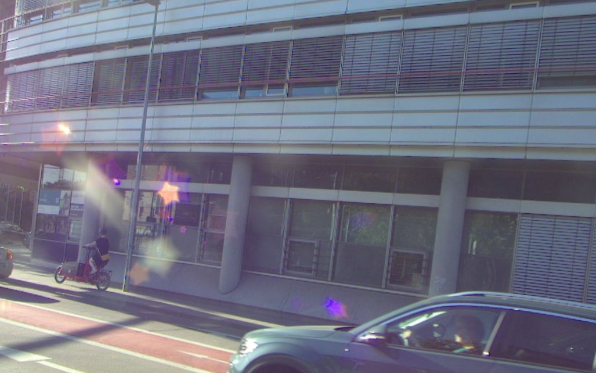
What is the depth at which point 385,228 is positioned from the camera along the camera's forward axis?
52.4ft

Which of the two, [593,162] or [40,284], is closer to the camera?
[593,162]

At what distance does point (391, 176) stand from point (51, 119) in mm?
12286

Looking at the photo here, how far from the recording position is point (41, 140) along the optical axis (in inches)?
798

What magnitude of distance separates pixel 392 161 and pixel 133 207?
909cm

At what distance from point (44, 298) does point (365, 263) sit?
8489 mm

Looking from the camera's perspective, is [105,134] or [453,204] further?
[105,134]

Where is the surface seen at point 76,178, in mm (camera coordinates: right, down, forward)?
(-8951, -380, 22462)

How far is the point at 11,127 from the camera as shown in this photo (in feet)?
70.3

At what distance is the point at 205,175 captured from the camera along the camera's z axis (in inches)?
721

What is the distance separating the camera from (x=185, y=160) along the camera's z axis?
1857 cm

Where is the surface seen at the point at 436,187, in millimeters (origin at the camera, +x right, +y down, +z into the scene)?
(3504, 80, 15426)

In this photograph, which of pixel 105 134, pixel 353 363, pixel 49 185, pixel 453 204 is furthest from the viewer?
pixel 49 185

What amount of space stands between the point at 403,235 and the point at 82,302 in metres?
8.63

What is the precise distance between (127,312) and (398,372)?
10310 mm

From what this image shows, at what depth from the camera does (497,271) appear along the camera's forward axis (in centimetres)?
1456

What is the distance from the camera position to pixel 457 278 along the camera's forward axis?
47.1 feet

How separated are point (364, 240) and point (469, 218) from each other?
2.72 m

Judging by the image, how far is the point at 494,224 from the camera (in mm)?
14936

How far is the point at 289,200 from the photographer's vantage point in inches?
662

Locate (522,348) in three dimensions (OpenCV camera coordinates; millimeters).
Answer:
(1683, 1184, 4456)

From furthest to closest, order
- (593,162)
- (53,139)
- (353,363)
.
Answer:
(53,139)
(593,162)
(353,363)

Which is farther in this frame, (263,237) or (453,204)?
(263,237)
